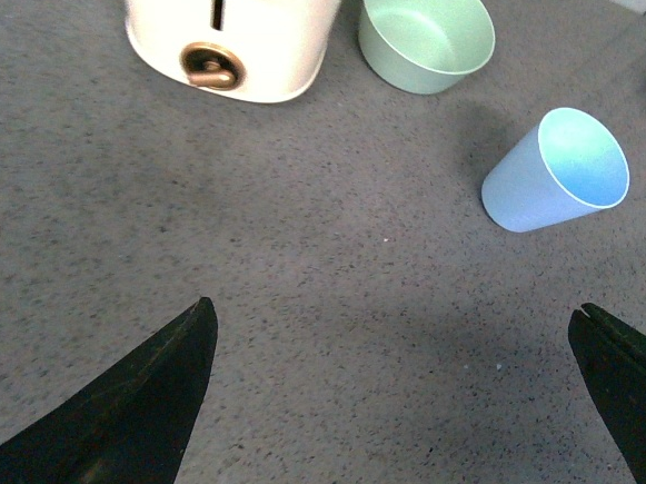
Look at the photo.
Prompt: Which way, and how far, should the hand shift sideways to be centered on the mint-green bowl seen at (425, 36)? Tell me briefly.
Response: That's 63 mm to the right.

Prompt: Still short of the cup seen at (566, 171) after the jaws advance 100 mm straight ahead? (yes/no)
Response: yes

Prompt: In the gripper's frame of reference, is the mint-green bowl up or down from the jaws' axis, and how much? Tell me briefly.
Response: That's 14 mm up, gripper frame.

